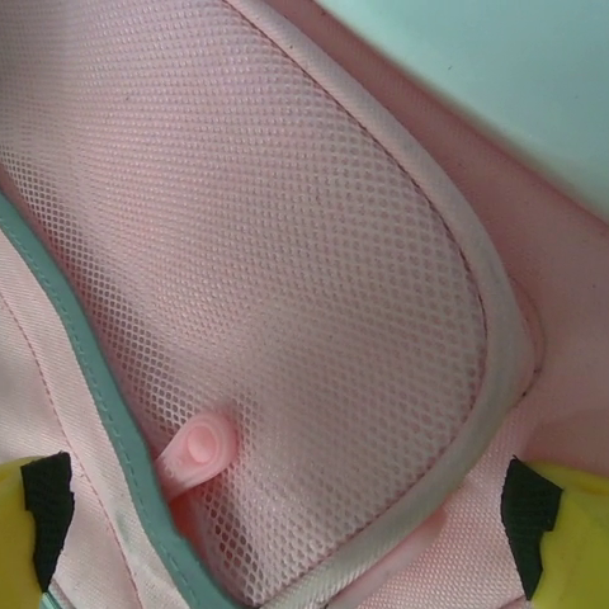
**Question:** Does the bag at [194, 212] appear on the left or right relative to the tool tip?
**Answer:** left

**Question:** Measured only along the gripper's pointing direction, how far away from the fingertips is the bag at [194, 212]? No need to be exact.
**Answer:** 0.04 meters

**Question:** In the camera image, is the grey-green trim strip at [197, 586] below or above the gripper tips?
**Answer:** below

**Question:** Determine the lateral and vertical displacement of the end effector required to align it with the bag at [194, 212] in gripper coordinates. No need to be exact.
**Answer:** 0.02 meters left, 0.04 meters up

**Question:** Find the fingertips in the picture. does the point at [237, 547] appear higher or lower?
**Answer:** lower

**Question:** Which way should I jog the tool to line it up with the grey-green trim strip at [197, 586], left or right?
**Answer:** left

